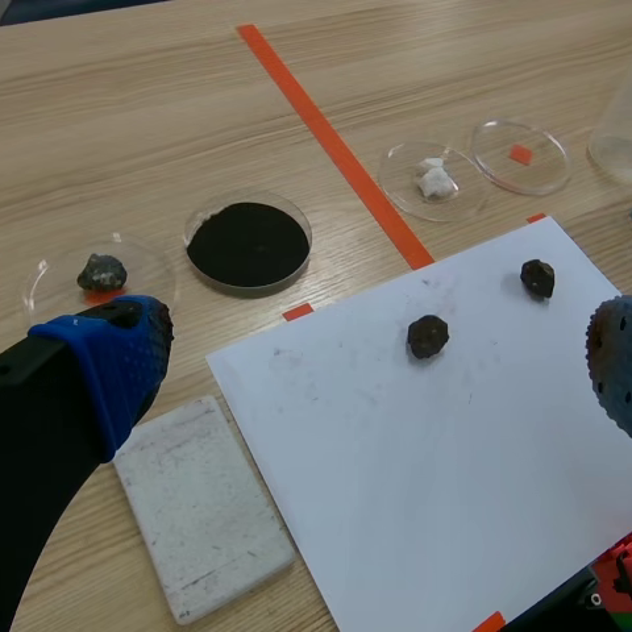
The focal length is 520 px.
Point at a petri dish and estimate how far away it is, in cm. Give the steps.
Pixel: (518, 154)
Edges: (471, 148), (571, 168)
Size in the image = √((571 − 471)² + (168 − 148)²) = 102 px
Physical size ≈ 9.1 cm
Distance from the camera = focal length × physical size / size in the image = 520 × 9.1 / 102 = 46.4 cm
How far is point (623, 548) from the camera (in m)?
0.28
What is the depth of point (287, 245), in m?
0.37
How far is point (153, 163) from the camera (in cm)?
39.8
